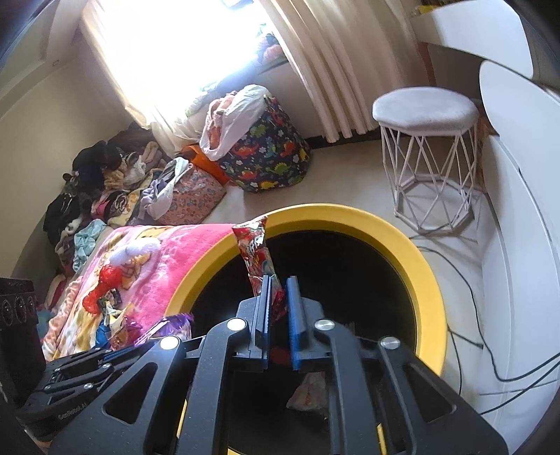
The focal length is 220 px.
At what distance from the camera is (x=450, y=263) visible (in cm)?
55.3

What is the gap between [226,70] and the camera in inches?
45.14

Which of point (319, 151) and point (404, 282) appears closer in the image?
point (404, 282)

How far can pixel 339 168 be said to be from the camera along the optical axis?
1.161m

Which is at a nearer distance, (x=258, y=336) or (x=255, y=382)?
(x=258, y=336)

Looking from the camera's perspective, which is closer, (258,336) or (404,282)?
(258,336)

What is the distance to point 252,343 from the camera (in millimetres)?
71

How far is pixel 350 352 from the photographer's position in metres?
0.062

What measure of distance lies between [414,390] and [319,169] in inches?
50.34

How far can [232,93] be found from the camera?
1084 millimetres

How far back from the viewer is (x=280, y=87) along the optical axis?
112.0cm

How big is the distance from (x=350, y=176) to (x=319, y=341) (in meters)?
1.117

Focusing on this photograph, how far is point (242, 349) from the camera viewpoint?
0.069 metres

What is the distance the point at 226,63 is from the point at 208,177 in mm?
883

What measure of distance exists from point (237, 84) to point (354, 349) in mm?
1509

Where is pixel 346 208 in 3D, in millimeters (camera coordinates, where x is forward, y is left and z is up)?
(204, -67, 21)

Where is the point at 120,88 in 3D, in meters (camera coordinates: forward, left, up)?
(1.253, 1.476, 1.316)
